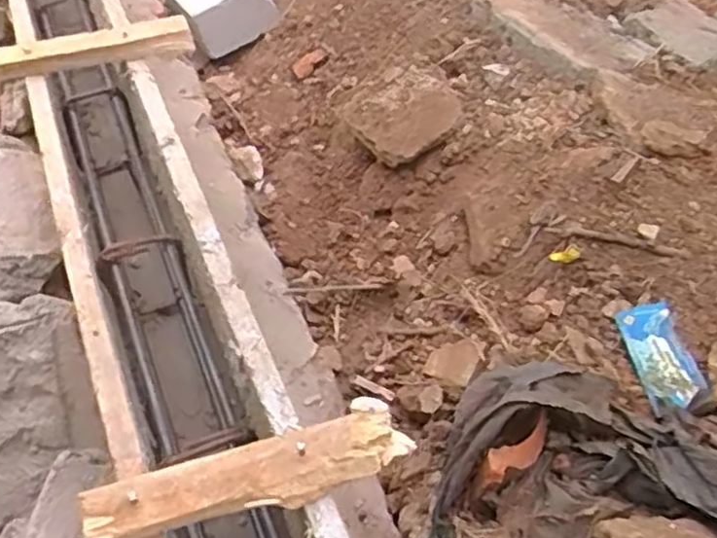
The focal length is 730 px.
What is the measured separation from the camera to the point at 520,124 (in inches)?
28.32

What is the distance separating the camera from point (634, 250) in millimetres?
611

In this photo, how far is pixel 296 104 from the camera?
0.92 meters

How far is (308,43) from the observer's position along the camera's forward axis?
973 mm

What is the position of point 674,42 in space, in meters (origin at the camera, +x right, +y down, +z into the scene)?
(0.335, -0.240, 0.772)

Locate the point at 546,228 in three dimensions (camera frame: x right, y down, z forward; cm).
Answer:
(16.4, -3.6, 63.7)

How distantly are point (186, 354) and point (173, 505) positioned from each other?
28.8 centimetres

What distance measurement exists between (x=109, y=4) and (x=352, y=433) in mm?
539

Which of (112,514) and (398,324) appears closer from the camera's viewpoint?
(112,514)

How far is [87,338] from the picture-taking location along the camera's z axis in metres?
0.46

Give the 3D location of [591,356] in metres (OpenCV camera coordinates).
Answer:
(0.186, 0.070, 0.585)

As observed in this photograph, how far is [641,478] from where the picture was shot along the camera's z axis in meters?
0.51

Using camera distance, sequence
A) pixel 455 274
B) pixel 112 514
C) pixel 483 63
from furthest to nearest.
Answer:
pixel 483 63
pixel 455 274
pixel 112 514

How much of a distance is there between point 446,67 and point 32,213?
46.7 cm

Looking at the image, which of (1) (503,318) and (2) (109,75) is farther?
(2) (109,75)

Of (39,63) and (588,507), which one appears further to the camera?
(39,63)

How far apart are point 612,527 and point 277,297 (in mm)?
356

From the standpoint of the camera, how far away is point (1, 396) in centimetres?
59.9

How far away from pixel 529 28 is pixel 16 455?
64.6 cm

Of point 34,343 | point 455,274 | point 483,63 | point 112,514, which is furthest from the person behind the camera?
point 483,63

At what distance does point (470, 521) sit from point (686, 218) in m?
0.31

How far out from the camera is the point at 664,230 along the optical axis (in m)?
0.61

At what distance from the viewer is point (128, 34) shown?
65.5 centimetres
